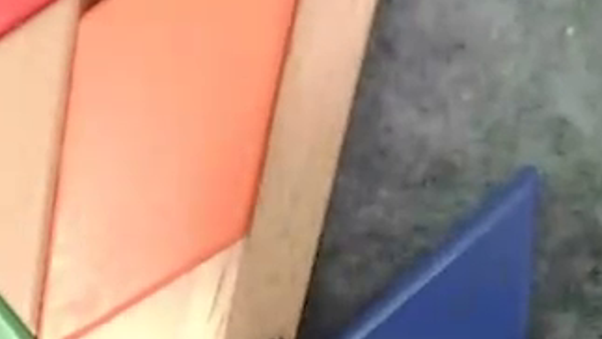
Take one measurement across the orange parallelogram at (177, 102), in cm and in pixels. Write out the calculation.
Actual span ≈ 2.6 cm
Edge pixels: (71, 81), (270, 122)
Span in pixels = √((270 − 71)² + (122 − 81)²) = 203 px
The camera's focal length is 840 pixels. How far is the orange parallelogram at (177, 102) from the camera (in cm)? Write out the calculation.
Distance = focal length × actual span / span in pixels = 840 × 2.6 / 203 = 10.8 cm
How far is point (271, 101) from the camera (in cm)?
10.9
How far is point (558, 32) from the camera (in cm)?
10.7
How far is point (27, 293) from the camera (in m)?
0.119
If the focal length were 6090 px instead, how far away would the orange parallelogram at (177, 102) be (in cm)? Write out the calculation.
Distance = focal length × actual span / span in pixels = 6090 × 2.6 / 203 = 78.0 cm
